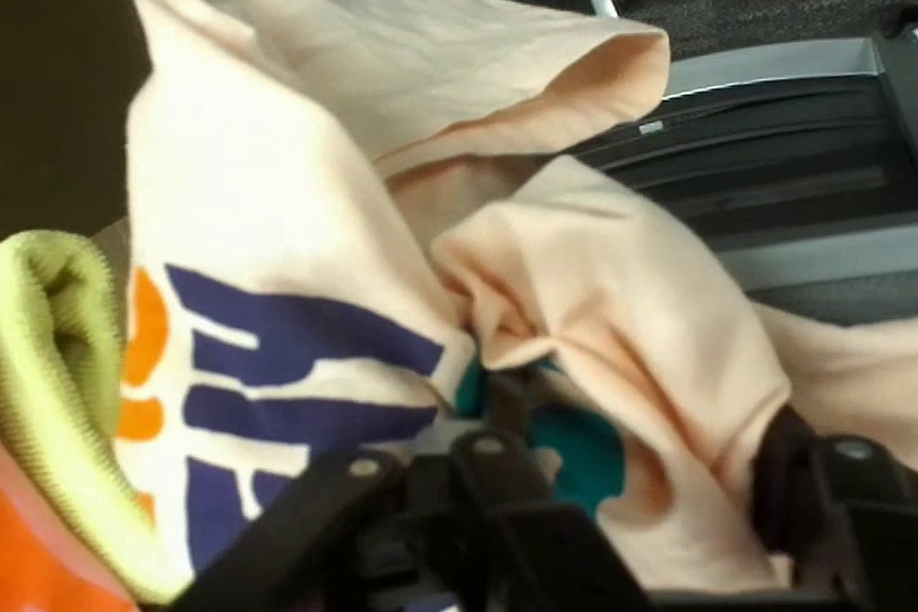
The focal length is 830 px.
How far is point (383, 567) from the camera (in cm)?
11.4
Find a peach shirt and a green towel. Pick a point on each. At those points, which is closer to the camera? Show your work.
Peach shirt: at (623, 257), depth ≈ 14.4 cm
Green towel: at (35, 358), depth ≈ 19.6 cm
Compare the depths: 14.4 < 19.6
Answer: peach shirt
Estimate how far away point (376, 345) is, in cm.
14.6
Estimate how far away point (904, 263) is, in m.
0.149
